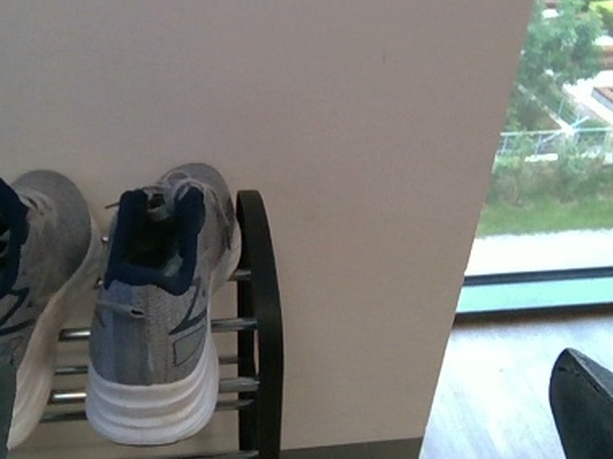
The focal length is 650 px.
Out of the surface at x=411, y=366 and the surface at x=507, y=314, which one is the farther away? Tell me briefly.
Answer:
Farther: the surface at x=507, y=314
What distance separates the surface at x=481, y=380 from the camera? No need to be exact. Answer in a sentence.
Answer:
I'd estimate 116cm.
What is the distance between the camera and the surface at x=335, y=189? No need to be exact. Answer in a sentence.
Answer:
It's roughly 64cm from the lens.
Tell me the distance between the camera and the surface at x=251, y=249. No need to be exact. Tell me briefly.
Answer:
Depth: 52cm.
how about the surface at x=497, y=348, is it farther than 300cm from the camera
Reply YES or NO.
Answer:
NO
In the actual world, the surface at x=497, y=348 is how far from the surface at x=251, y=249? No need to be exact. Tell me briefly.
Answer:
Looks like 83cm.
Depth of the surface at x=350, y=55 from the viewer? No need to be exact. Tell me briefly.
Answer:
58cm.
